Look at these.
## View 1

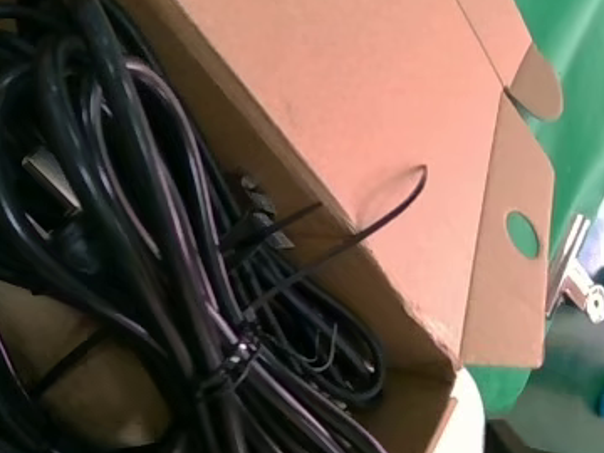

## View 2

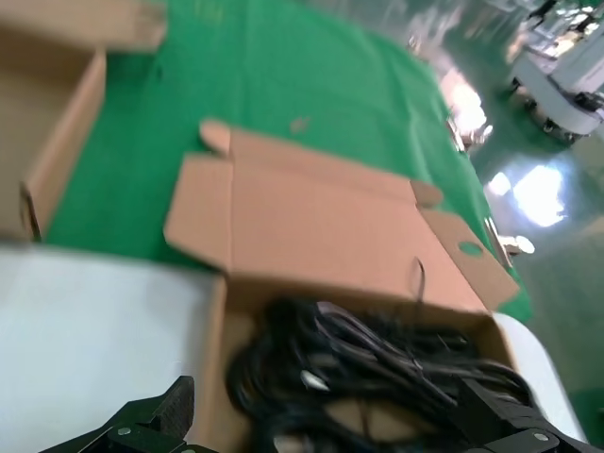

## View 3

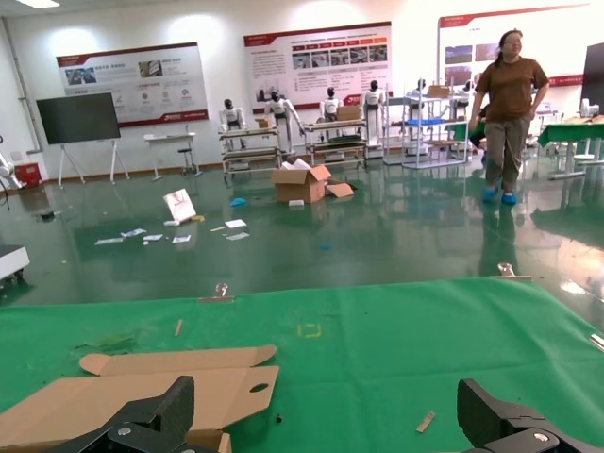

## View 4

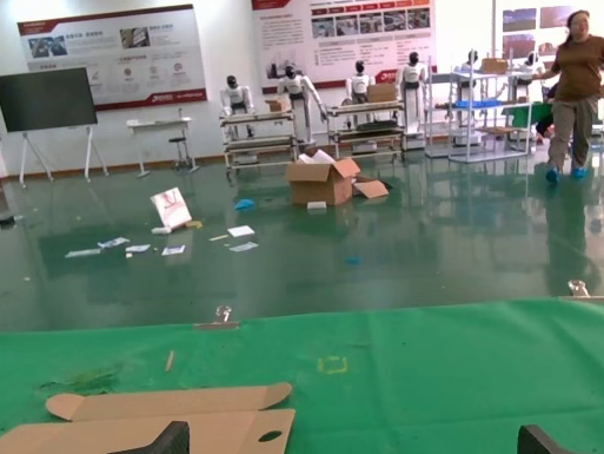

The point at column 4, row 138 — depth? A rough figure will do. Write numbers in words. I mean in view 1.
Fifteen centimetres
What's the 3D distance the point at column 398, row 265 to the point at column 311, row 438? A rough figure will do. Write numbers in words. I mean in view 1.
Seven centimetres
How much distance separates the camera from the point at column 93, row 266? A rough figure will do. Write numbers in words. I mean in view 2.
Twenty-seven centimetres
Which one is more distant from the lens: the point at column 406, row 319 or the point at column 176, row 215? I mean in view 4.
The point at column 176, row 215
